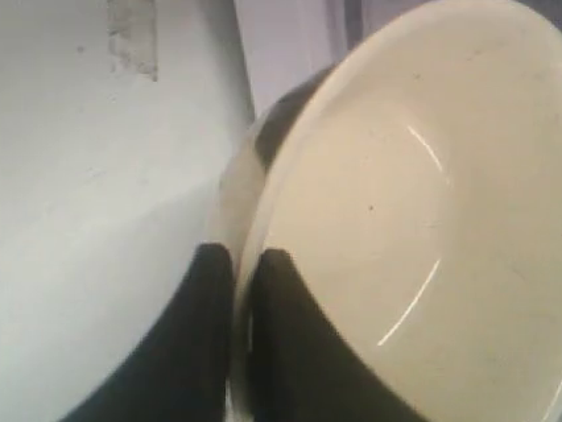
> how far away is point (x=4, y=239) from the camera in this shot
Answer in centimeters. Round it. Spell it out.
Twenty centimetres
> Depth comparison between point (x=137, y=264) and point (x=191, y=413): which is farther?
Point (x=137, y=264)
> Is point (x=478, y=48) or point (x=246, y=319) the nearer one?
Point (x=246, y=319)
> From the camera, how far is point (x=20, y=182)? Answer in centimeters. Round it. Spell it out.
Twenty centimetres
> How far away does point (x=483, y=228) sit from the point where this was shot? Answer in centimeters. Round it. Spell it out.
Twenty centimetres
